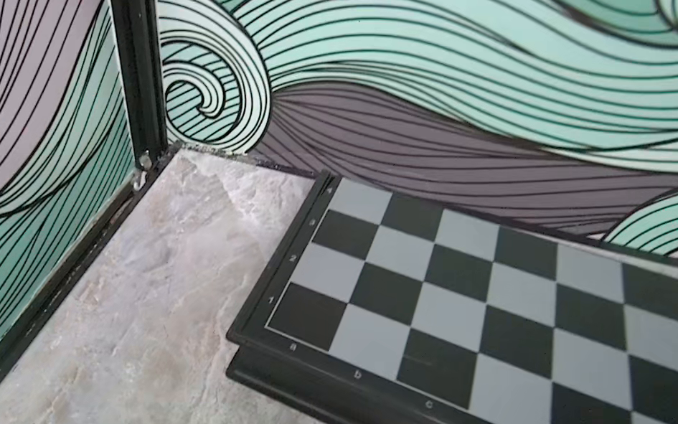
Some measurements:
[INFO] the surface at (450, 178) distance from viewpoint (cm): 49.8
[INFO] camera range to the surface at (397, 148) (cm): 48.9
[INFO] closest between the surface at (123, 348) and the surface at (168, 281): surface at (123, 348)
